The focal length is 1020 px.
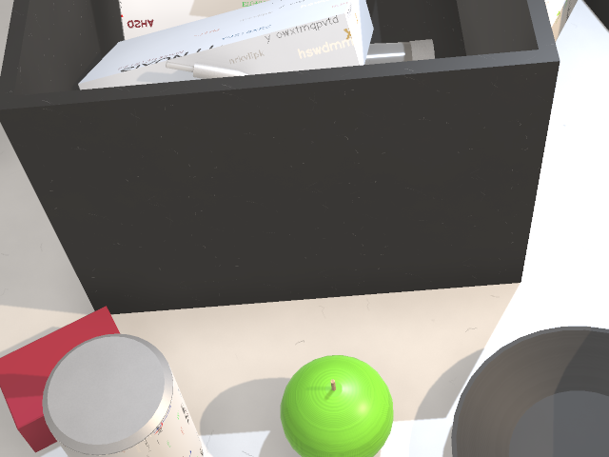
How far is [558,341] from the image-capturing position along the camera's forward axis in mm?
658

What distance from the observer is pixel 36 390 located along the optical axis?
64.7 centimetres

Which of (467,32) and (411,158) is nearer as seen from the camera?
(411,158)

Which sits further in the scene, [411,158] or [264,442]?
[264,442]

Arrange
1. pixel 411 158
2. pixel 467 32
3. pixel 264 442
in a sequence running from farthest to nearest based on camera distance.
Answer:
pixel 467 32 > pixel 264 442 > pixel 411 158

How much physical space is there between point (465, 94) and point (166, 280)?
252 mm

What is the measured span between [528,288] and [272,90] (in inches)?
10.49

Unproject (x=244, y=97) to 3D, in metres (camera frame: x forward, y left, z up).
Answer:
(0.542, 0.032, 0.070)

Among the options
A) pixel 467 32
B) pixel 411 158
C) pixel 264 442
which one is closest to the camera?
pixel 411 158

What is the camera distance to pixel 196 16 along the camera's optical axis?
28.78 inches

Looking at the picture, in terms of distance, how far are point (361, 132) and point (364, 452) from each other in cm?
19.1

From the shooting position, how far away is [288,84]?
0.535 meters

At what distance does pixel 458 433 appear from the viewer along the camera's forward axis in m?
0.624

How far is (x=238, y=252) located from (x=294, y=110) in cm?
14.2

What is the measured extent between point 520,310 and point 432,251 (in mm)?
79

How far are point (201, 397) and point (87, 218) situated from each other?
146mm

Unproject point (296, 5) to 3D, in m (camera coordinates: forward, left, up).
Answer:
(0.673, 0.005, 0.148)

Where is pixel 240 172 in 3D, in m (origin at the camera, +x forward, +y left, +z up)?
(0.594, 0.038, 0.033)

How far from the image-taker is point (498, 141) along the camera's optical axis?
58.0 centimetres

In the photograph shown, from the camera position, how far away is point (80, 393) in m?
0.565

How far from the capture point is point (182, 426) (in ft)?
1.936

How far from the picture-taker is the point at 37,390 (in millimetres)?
647
